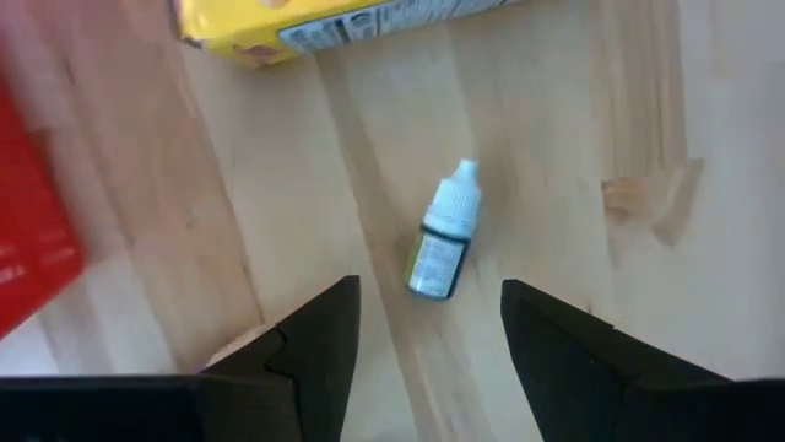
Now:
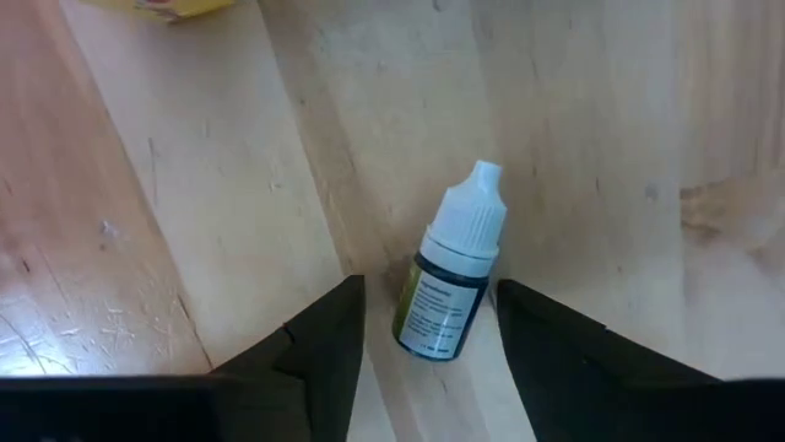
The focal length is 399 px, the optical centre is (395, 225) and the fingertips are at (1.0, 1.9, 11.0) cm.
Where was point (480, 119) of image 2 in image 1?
[461, 132]
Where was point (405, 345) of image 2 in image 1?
[411, 288]
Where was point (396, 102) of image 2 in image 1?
[404, 121]
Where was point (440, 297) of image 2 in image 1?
[437, 252]
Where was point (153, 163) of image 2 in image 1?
[233, 166]
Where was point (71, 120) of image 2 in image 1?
[180, 138]
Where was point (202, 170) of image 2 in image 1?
[269, 170]
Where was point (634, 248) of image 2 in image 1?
[572, 224]
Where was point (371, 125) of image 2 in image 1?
[387, 137]
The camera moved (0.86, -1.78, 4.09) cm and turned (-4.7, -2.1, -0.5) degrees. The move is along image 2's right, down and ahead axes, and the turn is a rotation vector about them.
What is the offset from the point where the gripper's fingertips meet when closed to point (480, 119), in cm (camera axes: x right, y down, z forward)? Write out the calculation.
Same point in image 1: (461, 132)
Lens distortion: small
Corrected for the turn = (461, 132) rotated by (4.7, 2.1, 0.5) degrees = (479, 97)
Disparity in y = 97 - 119 = -22 px
Pixels from centre = 97 - 225 = -128 px
Depth = (focal length * move down - pixels from centre * move ahead) / disparity = (399 * (-1.78) - (-128) * 4.09) / (-22) = (-710.22 - (-523.52)) / (-22) = -186.7 / (-22) = 8.5 cm
Right of the camera = (x - centre x) * depth / focal length = (480 - 395) * 8.5 / 399 = 1.8 cm
Down from the camera = (y - centre y) * depth / focal length = (119 - 225) * 8.5 / 399 = -2.3 cm
Offset = (right, down, depth) - fingertips = (1.8, -2.3, 8.5) - (1.0, 1.9, 11.0) = (0.8, -4.2, -2.5) cm
Is that point where the fingertips would close? no
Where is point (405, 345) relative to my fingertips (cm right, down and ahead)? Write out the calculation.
Same point in image 1: (411, 288)
Lens distortion: small
Corrected for the turn = (411, 288) rotated by (4.7, 2.1, 0.5) degrees = (425, 255)
Disparity in y = 255 - 345 = -90 px
Pixels from centre = 255 - 225 = 30 px
Depth = (focal length * move down - pixels from centre * move ahead) / disparity = (399 * (-1.78) - 30 * 4.09) / (-90) = (-710.22 - 122.7) / (-90) = -832.92 / (-90) = 9.3 cm
Right of the camera = (x - centre x) * depth / focal length = (405 - 395) * 9.3 / 399 = 0.2 cm
Down from the camera = (y - centre y) * depth / focal length = (345 - 225) * 9.3 / 399 = 2.8 cm
Offset = (right, down, depth) - fingertips = (0.2, 2.8, 9.3) - (1.0, 1.9, 11.0) = (-0.8, 0.9, -1.7) cm
Is that point where the fingertips would close? yes
